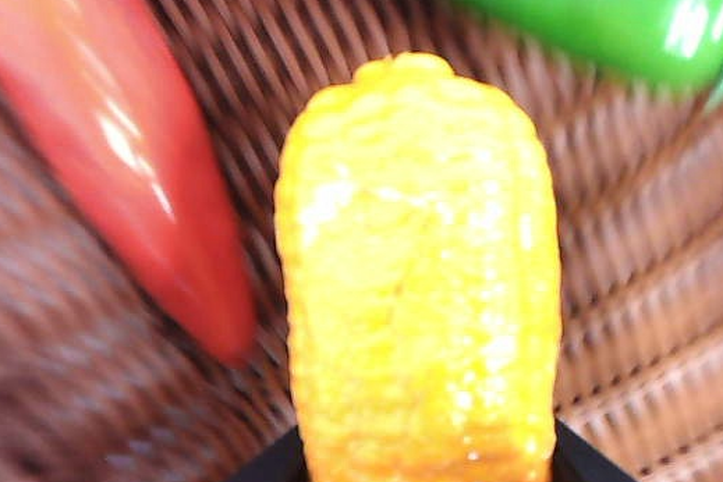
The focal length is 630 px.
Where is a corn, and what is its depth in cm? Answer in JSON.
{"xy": [417, 350], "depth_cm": 9.0}
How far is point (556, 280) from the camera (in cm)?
9.7
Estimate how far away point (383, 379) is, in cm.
9.1
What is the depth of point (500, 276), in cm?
9.0
